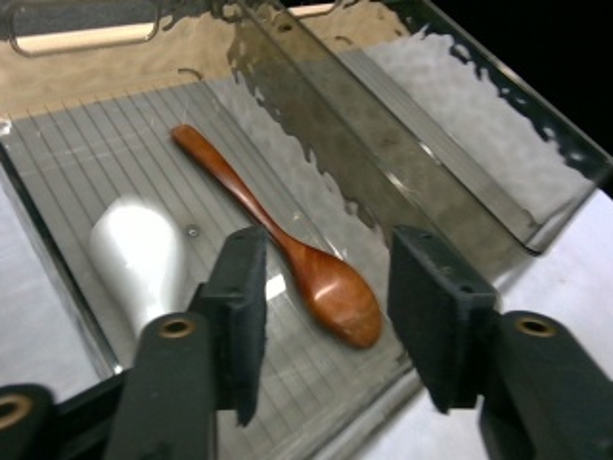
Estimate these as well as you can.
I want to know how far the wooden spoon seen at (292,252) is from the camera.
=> 245 millimetres
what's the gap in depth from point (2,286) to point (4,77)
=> 34 millimetres
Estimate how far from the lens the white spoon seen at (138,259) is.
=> 203 millimetres
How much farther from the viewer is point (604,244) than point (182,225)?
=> 140 millimetres
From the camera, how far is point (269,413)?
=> 202 millimetres
